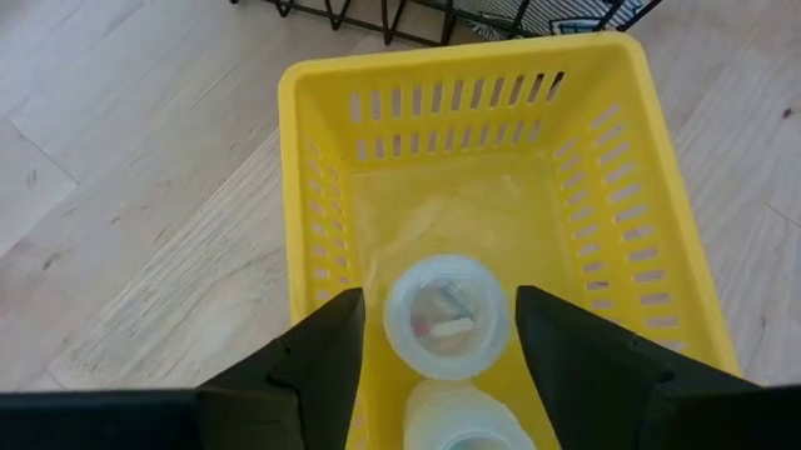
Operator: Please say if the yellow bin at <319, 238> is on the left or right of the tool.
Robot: Pretty sure it's left.
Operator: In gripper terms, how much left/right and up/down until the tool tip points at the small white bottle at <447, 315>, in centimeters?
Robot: Needs 0.5 cm to the right and 1.9 cm down to point at the small white bottle at <447, 315>.
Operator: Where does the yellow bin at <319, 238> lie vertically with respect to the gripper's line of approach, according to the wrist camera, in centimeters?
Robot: Should be 1.1 cm up.
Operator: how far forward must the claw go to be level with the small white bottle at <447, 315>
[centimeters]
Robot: 2.3 cm from the fingertips.
